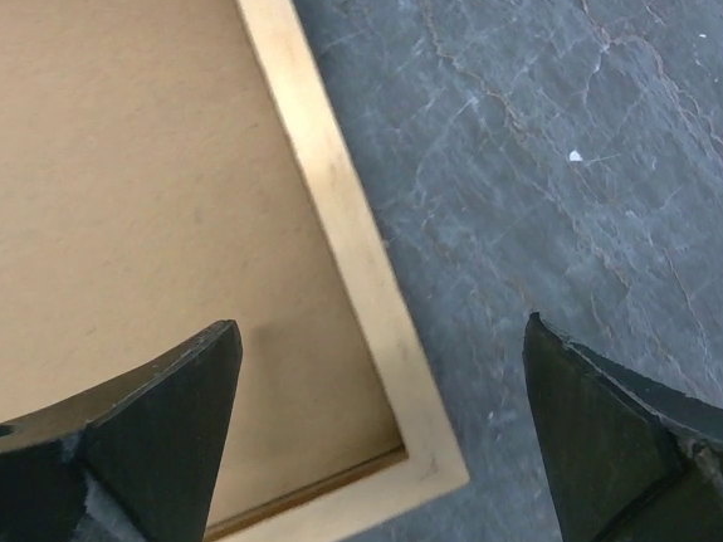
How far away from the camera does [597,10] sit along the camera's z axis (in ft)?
0.612

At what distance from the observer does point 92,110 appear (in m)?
0.164

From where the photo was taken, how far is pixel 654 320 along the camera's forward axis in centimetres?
19.1

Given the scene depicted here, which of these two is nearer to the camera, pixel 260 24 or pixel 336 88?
pixel 260 24

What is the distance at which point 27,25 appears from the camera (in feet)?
0.533

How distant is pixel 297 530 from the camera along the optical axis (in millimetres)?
165

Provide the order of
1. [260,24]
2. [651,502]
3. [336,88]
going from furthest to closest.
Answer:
[336,88] > [260,24] > [651,502]

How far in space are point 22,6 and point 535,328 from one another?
6.78 inches

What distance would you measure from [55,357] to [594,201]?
0.596 ft

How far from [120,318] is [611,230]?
166mm

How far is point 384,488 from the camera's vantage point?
0.549 feet

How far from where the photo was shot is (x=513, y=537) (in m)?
0.188

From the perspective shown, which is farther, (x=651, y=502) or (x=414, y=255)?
(x=414, y=255)

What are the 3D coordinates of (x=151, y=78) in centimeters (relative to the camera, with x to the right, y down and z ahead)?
(-6.3, -5.8, 16.6)

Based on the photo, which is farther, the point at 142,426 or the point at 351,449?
the point at 351,449

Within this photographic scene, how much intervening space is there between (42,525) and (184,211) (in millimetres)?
114

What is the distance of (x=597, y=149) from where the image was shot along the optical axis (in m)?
0.188

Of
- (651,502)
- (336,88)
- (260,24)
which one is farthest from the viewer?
(336,88)

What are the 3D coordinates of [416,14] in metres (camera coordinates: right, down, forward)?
(0.019, -0.086, 0.181)

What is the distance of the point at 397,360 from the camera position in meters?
0.169

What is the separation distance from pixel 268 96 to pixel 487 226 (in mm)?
83

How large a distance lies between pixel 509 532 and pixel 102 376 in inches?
5.71

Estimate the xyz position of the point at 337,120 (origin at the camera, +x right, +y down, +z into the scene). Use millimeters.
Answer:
(-8, -50, 180)
